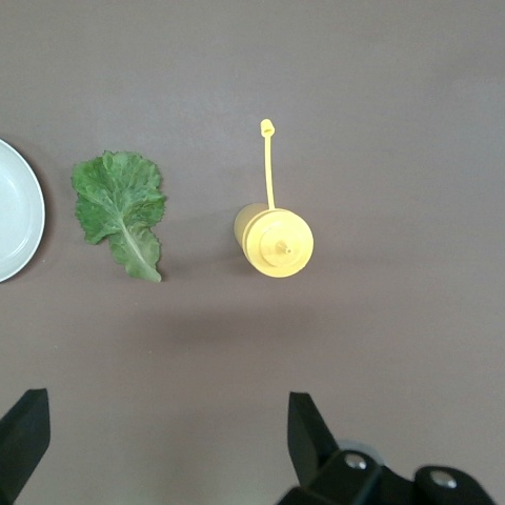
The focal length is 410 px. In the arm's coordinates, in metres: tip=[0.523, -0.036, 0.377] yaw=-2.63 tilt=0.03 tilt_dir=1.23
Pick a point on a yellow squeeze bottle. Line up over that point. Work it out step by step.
Yellow squeeze bottle: at (275, 237)
Spot straight below the gripper: (195, 259)
Gap right in the picture ~ 0.076 m
Gap up in the picture ~ 0.046 m
Picture right, in the arm's axes = (cos(yaw), sin(yaw)) = (cos(-2.63), sin(-2.63)) = (-0.872, -0.490)
Picture up, in the arm's axes = (-sin(yaw), cos(yaw)) = (0.490, -0.872)
Move = gap right * picture right + gap up * picture up = 0.076 * (-0.872, -0.490) + 0.046 * (0.490, -0.872) = (-0.044, -0.077) m
Target = tip + move = (0.523, -0.036) + (-0.044, -0.077) = (0.479, -0.113) m
Distance to move = sqrt((-0.044)**2 + (-0.077)**2) = 0.089 m
Already lined up (within 0.02 m)? 0.089 >= 0.02, so no
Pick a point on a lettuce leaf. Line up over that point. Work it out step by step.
Lettuce leaf: at (116, 184)
Spot straight below the gripper: (195, 259)
Gap right in the picture ~ -0.098 m
Gap up in the picture ~ 0.100 m
Picture right, in the arm's axes = (cos(yaw), sin(yaw)) = (cos(-2.63), sin(-2.63)) = (-0.872, -0.490)
Picture up, in the arm's axes = (-sin(yaw), cos(yaw)) = (0.490, -0.872)
Move = gap right * picture right + gap up * picture up = -0.098 * (-0.872, -0.490) + 0.100 * (0.490, -0.872) = (0.134, -0.039) m
Target = tip + move = (0.523, -0.036) + (0.134, -0.039) = (0.657, -0.075) m
Distance to move = sqrt(0.134**2 + (-0.039)**2) = 0.140 m
Already lined up (within 0.02 m)? 0.140 >= 0.02, so no
